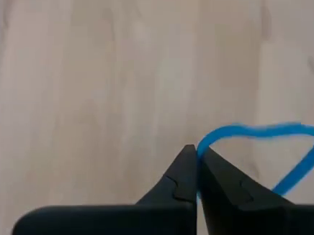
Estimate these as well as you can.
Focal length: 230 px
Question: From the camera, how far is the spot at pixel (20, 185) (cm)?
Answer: I'd say 17.1 cm.

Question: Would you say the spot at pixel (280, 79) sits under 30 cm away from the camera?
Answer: yep

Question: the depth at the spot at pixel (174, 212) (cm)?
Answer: Its depth is about 3.5 cm.

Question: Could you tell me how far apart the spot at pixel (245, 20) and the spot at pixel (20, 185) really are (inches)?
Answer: Estimated: 7.9 in.

